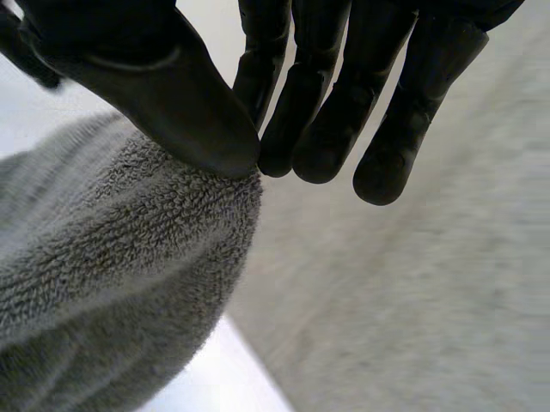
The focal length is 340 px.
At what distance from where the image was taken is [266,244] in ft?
2.514

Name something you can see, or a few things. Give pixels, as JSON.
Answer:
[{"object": "terry cloth", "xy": [113, 241]}]

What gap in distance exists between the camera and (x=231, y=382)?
0.603 m

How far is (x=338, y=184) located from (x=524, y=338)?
0.397 meters

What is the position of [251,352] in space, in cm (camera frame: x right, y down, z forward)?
(-4.3, 31.3, 70.8)

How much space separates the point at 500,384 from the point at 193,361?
1.583 feet

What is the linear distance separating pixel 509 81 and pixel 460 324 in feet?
1.394

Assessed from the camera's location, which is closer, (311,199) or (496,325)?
(496,325)

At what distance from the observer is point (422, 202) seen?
0.613 metres

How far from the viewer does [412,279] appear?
23.17 inches

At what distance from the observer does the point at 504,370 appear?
49.1 cm

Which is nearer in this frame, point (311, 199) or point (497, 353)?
point (497, 353)

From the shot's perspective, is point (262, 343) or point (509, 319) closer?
point (509, 319)

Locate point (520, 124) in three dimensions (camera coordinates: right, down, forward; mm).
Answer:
(416, -133, 562)

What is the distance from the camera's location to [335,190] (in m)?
0.711

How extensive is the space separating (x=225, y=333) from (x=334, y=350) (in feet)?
0.753

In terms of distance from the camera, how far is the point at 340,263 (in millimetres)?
664

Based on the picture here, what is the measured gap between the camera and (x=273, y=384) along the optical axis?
2.185 ft
